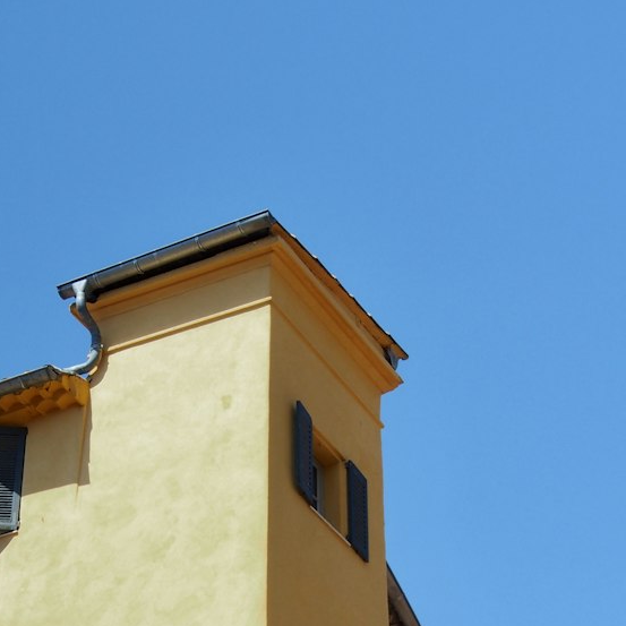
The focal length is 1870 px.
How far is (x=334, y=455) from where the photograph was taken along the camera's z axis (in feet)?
54.5

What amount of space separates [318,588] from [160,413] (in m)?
2.00

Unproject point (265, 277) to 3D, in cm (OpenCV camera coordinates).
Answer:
(-41, -30, 1610)

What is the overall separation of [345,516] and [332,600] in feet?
3.54

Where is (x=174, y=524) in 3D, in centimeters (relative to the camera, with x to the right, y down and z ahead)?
(-111, 170, 1499)

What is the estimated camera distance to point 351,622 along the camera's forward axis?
51.5 feet

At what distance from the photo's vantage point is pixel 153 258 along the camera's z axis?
16.5 m

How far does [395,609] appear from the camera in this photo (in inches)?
751

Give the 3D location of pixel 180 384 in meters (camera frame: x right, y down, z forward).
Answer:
(-1.12, 0.61, 15.85)

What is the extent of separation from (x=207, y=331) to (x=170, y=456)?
4.11ft

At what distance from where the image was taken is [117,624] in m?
14.7

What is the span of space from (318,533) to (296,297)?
2.18 meters

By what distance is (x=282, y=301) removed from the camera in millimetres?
16164

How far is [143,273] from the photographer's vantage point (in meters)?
16.6

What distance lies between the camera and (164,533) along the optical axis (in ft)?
49.1

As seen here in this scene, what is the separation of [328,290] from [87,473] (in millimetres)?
2876

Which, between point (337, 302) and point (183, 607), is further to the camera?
point (337, 302)

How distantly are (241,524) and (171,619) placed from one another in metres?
0.92

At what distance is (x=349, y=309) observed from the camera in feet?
56.9
